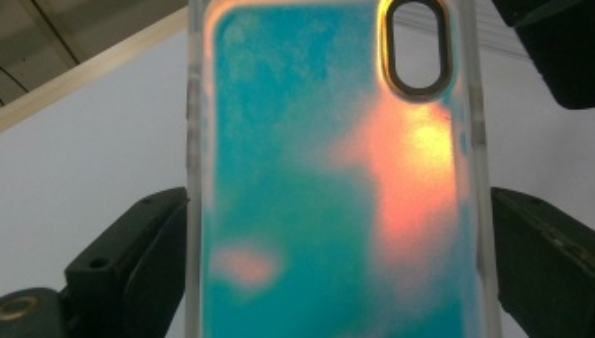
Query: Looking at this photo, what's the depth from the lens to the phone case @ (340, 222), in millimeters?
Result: 84
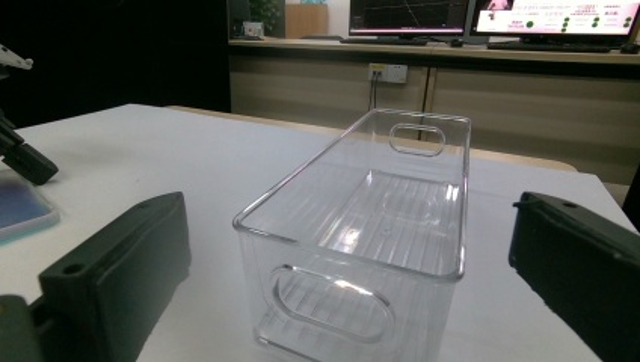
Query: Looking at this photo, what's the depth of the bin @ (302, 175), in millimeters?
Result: 210
